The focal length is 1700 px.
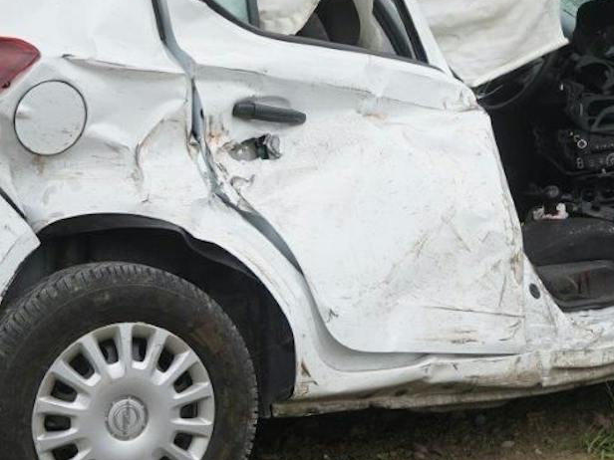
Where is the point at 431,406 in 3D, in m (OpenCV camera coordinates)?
(0.36, 0.52, 4.99)

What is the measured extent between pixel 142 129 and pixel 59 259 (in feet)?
1.36

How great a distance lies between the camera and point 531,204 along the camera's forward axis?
6349 mm

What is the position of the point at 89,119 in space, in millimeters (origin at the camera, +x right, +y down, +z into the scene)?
(-543, -276, 4331)

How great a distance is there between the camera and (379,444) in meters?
5.53

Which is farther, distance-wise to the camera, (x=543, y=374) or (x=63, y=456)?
(x=543, y=374)

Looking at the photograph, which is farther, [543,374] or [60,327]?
[543,374]

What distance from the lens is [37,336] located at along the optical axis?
4.24m

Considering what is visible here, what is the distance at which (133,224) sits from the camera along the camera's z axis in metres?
4.39

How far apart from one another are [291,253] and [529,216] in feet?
6.23

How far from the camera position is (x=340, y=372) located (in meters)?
4.69

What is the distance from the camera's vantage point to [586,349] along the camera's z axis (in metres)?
5.26

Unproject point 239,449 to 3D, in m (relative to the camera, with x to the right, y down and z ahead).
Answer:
(-0.18, 0.58, 4.56)

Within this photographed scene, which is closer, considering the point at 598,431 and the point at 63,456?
the point at 63,456

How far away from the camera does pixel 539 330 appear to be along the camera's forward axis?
16.8 ft

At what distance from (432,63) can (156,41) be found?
3.14ft

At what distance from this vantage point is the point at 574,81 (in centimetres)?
640

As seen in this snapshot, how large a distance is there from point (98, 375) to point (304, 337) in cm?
59

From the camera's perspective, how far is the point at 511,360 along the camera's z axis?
5043 millimetres

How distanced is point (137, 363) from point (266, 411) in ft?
1.70

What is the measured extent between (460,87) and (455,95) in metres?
0.05
